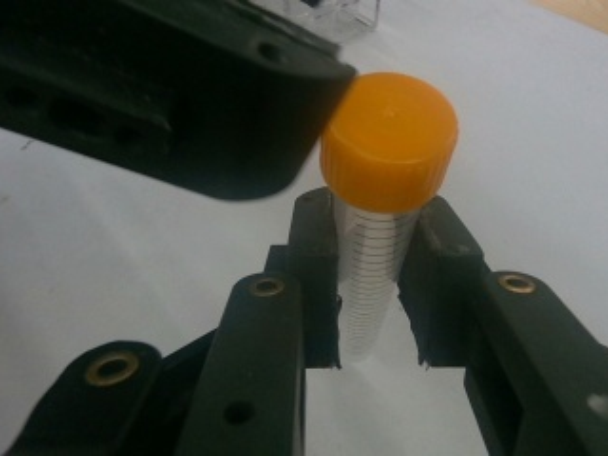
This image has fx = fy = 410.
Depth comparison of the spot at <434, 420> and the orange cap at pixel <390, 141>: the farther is the spot at <434, 420>.
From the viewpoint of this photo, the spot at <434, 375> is 167 millimeters away.
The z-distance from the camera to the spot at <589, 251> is 194 millimeters.
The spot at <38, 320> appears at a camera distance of 191 millimeters.
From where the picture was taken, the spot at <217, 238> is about 210 millimeters away.
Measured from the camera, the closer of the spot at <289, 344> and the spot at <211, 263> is the spot at <289, 344>.
